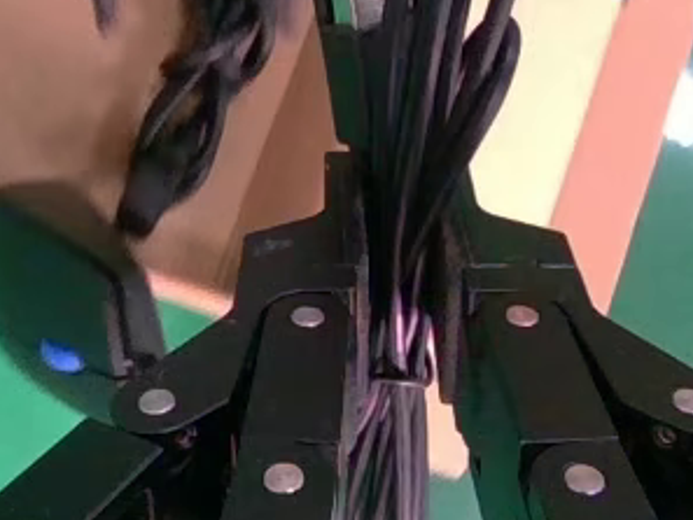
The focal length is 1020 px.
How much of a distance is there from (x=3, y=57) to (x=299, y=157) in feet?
0.416

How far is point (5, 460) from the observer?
0.407 metres

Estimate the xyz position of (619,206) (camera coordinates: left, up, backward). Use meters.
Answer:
(-0.152, 0.031, -0.569)

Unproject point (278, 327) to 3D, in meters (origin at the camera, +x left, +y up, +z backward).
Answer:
(0.007, -0.007, -0.113)

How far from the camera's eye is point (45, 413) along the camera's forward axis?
41.3cm

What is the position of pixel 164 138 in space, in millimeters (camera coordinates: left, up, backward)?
(75, 51, -419)

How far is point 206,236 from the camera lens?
44.0 cm

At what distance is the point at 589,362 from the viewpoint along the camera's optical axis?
4.34 inches

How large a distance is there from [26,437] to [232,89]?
0.165 m

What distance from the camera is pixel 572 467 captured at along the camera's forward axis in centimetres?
9.2

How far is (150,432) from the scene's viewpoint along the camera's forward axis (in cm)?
9.9

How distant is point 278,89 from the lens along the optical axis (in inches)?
17.69

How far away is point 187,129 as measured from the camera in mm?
424

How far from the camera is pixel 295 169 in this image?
433mm
